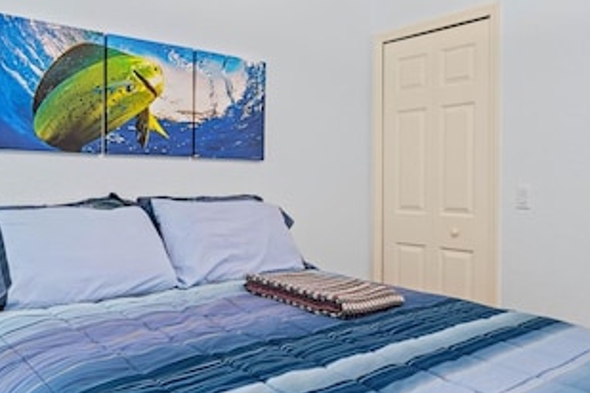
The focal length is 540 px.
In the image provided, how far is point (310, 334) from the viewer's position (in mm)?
1526

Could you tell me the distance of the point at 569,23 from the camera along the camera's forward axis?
2.56 meters

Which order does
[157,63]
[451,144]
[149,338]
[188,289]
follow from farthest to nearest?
[451,144]
[157,63]
[188,289]
[149,338]

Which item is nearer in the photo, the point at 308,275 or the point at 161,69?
the point at 308,275

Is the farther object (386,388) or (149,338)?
(149,338)

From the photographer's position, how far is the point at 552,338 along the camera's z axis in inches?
58.8

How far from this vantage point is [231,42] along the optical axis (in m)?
2.87

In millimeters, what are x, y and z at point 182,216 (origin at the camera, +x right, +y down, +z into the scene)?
(-483, 84, 2343)

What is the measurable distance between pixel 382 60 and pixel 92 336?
2.61 metres

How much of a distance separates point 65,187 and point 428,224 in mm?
2001

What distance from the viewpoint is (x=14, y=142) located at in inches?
87.5

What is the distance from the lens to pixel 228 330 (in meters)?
1.57

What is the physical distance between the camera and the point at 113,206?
2264 mm

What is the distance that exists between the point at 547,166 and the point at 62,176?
2.29m

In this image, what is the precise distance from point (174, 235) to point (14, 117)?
0.81 meters

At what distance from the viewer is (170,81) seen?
2.65 metres

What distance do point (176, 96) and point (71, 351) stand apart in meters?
1.57

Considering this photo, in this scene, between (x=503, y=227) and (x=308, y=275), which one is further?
(x=503, y=227)

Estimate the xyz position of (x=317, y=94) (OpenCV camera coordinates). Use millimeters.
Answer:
(146, -629, 3279)

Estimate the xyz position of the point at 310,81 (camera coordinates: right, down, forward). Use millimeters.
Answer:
(98, -702, 3238)

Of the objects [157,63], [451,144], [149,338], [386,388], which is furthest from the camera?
[451,144]

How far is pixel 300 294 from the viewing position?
186 centimetres

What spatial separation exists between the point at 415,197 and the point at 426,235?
25cm
